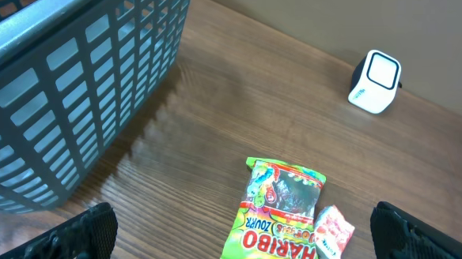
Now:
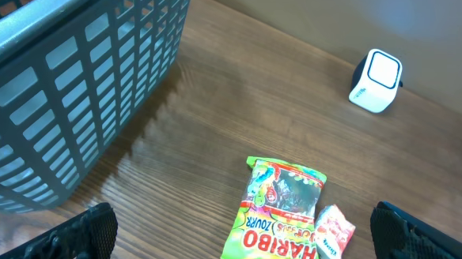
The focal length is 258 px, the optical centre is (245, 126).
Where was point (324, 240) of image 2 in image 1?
[324, 241]
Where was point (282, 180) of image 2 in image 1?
[281, 181]
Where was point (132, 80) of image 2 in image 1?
[132, 81]
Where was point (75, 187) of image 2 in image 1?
[75, 188]
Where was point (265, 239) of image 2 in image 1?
[264, 240]
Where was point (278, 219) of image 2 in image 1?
[277, 220]
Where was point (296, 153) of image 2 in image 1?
[295, 154]
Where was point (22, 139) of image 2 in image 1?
[23, 140]
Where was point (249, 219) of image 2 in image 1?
[249, 219]
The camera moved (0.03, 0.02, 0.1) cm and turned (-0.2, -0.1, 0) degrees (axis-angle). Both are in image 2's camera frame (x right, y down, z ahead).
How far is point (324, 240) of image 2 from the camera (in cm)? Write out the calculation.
Match in image 1: (324, 241)
Lens distortion: small
Corrected for the turn = (324, 241) rotated by (0.2, 0.1, 0) degrees = (324, 240)
Shift in x = 324 - 324 = 0 px, too small to triangulate
Depth by eye: about 36.8 cm
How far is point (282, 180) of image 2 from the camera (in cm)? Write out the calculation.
Match in image 1: (281, 181)
Lens distortion: small
Corrected for the turn = (281, 181) rotated by (0.2, 0.1, 0) degrees = (281, 180)
Shift in x = 281 - 282 = -1 px, too small to triangulate
Depth by eye: about 39.3 cm
